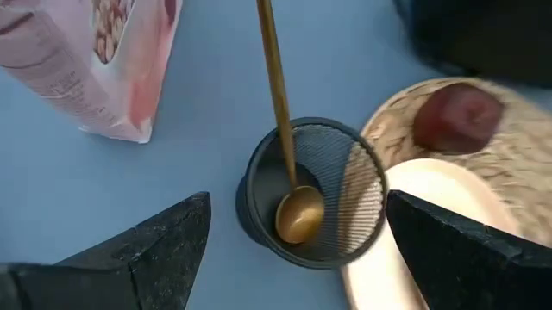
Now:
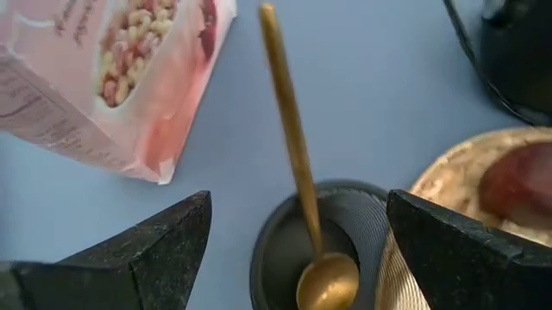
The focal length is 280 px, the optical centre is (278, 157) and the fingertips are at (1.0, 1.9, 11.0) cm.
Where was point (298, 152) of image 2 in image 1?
[279, 90]
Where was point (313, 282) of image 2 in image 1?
[289, 210]
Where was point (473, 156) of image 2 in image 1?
[408, 103]
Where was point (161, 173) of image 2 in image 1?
[142, 131]
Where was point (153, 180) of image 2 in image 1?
[134, 139]
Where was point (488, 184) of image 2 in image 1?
[418, 123]
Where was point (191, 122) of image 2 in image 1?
[162, 83]
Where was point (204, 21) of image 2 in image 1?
out of view
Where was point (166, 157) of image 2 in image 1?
[145, 115]
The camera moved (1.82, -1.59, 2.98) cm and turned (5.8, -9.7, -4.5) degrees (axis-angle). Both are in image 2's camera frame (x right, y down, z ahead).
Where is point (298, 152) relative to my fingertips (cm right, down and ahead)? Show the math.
In image 1: (279, 90)
Lens distortion: small
With the camera's turn undone = (279, 90) rotated by (-5.8, 9.7, 4.5) degrees = (331, 121)
Shift in x = 331 − 298 = 33 px
Pixels from centre = 331 − 278 = 53 px
Depth = (focal length × move right − pixels from centre × move ahead) ÷ shift = (280 × 1.82 − 53 × 2.98) ÷ 33 = (509.6 − 157.94) ÷ 33 = 351.66 ÷ 33 = 10.7 cm
Right of the camera = (x − centre x) × depth ÷ focal length = (298 − 278) × 10.7 ÷ 280 = 0.8 cm
Down from the camera = (y − centre y) × depth ÷ focal length = (152 − 157) × 10.7 ÷ 280 = -0.2 cm
Offset = (right, down, depth) − fingertips = (0.8, -0.2, 10.7) − (1.0, 1.9, 11.0) = (-0.2, -2.1, -0.3) cm
Would the fingertips close on that exact spot? no
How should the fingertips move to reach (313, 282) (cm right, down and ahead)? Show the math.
In image 1: (289, 210)
Lens distortion: small
With the camera's turn undone = (289, 210) rotated by (-5.8, 9.7, 4.5) degrees = (333, 244)
Shift in y = 244 − 282 = -38 px
Pixels from centre = 244 − 157 = 87 px
Depth = (focal length × move down − pixels from centre × move ahead) ÷ shift = (280 × (-1.59) − 87 × 2.98) ÷ (-38) = (-445.2 − 259.26) ÷ (-38) = -704.46 ÷ (-38) = 18.5 cm
Right of the camera = (x − centre x) × depth ÷ focal length = (313 − 278) × 18.5 ÷ 280 = 2.3 cm
Down from the camera = (y − centre y) × depth ÷ focal length = (282 − 157) × 18.5 ÷ 280 = 8.3 cm
Offset = (right, down, depth) − fingertips = (2.3, 8.3, 18.5) − (1.0, 1.9, 11.0) = (1.3, 6.4, 7.5) cm
Would the fingertips close on that exact spot? no
